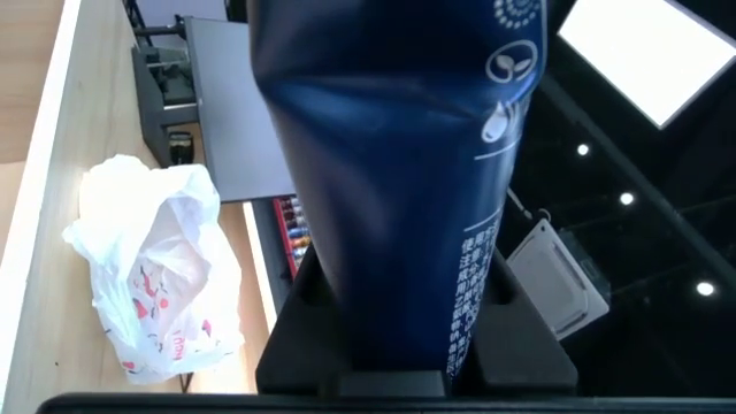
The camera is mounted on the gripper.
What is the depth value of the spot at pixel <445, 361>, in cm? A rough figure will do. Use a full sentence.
The distance between the lens and the spot at pixel <445, 361> is 7 centimetres.
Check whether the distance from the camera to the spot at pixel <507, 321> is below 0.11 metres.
Yes.
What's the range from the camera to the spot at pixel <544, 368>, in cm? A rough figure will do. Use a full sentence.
The spot at pixel <544, 368> lies at roughly 7 centimetres from the camera.
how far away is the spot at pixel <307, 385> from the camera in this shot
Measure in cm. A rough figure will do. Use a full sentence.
The z-distance from the camera to the spot at pixel <307, 385> is 7 centimetres.
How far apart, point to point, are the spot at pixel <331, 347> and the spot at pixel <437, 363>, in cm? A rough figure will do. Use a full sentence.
The real-world distance between the spot at pixel <331, 347> and the spot at pixel <437, 363> is approximately 2 centimetres.
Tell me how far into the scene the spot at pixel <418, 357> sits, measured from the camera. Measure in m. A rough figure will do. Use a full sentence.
The spot at pixel <418, 357> lies at roughly 0.07 metres from the camera.
